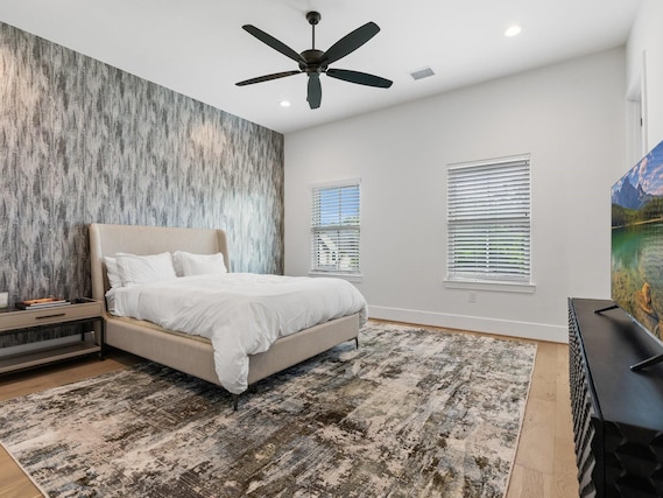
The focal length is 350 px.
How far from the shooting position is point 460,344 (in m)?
3.79

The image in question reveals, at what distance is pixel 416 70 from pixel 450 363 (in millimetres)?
3115

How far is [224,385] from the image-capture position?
227cm

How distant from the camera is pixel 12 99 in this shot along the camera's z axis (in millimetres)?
3080

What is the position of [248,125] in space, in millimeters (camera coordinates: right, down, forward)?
(-1303, -1936, 5511)

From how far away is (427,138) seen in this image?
472cm

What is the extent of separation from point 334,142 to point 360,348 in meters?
3.32

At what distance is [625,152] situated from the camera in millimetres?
3554

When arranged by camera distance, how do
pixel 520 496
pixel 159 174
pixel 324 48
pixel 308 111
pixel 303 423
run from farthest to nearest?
pixel 308 111 → pixel 159 174 → pixel 324 48 → pixel 303 423 → pixel 520 496

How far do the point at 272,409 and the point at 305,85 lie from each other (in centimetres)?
358

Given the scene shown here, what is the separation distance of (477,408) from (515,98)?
11.5 ft

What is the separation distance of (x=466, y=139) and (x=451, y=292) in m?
1.92

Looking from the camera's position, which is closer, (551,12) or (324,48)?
(551,12)

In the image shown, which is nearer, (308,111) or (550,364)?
(550,364)

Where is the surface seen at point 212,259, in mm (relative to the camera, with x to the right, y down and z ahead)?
(-1472, 129, 4331)

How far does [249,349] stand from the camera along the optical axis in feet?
7.56

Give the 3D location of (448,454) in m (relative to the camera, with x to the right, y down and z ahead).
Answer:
(0.60, 1.06, 1.85)

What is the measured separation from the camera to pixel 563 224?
387 centimetres

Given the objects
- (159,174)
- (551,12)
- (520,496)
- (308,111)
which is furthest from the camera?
(308,111)

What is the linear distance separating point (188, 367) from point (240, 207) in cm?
322

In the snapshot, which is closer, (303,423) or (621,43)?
(303,423)

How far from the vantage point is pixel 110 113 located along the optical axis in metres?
3.78

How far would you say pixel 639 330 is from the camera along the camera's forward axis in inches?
67.4
